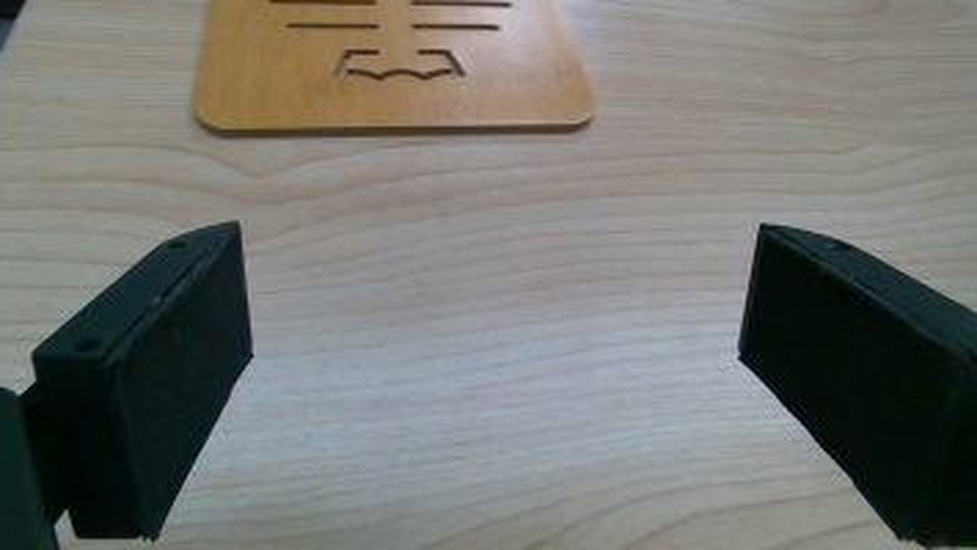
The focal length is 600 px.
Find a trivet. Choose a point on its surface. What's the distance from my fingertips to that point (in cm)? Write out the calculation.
Where the fingertips would meet: pixel (494, 260), depth ~ 11.4 cm
Trivet: pixel (394, 20), depth ~ 23.3 cm
Forward = object depth - fingertip depth = 23.3 - 11.4 = 11.9 cm
Right of the fingertips ~ -2.8 cm
Down from the fingertips ~ -8.6 cm
Distance = sqrt(forward**2 + right**2 + down**2) = sqrt(11.9**2 + (-2.8)**2 + (-8.6)**2) = 14.9 cm
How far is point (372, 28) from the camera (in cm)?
22.9
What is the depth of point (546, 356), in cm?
16.3
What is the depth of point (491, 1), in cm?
24.7
